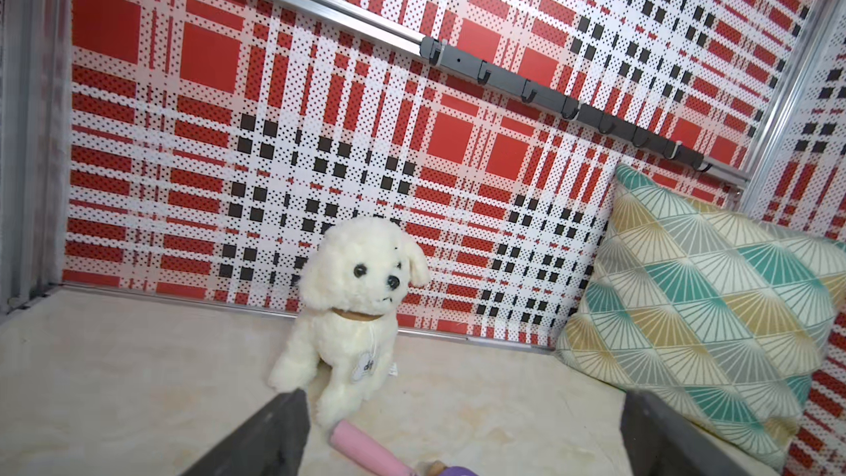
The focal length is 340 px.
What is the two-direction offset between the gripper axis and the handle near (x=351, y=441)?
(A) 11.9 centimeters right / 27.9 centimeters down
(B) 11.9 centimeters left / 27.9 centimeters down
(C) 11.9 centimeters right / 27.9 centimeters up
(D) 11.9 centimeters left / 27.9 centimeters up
B
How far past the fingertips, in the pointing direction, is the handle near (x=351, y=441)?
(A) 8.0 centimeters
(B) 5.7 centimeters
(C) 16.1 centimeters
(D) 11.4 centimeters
C
